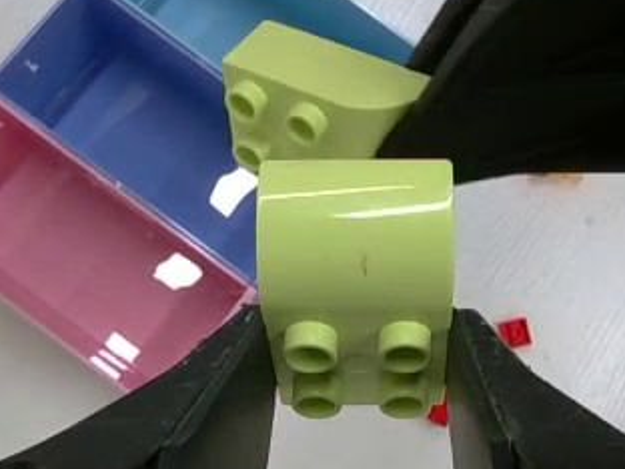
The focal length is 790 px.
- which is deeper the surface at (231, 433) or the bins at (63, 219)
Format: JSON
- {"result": "bins at (63, 219)"}
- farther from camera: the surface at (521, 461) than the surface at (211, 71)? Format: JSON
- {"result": false}
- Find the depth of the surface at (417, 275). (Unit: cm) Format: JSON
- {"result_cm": 12.6}
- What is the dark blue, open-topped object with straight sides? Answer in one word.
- Bin
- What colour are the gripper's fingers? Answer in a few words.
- Black
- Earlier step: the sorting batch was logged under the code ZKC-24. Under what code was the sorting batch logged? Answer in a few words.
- ZKC-24
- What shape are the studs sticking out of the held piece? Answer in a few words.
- Short, hollow cylinders
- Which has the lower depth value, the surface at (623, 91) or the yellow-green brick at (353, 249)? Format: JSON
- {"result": "yellow-green brick at (353, 249)"}
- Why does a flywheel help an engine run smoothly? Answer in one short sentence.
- It stores rotational energy and evens out changes in speed.
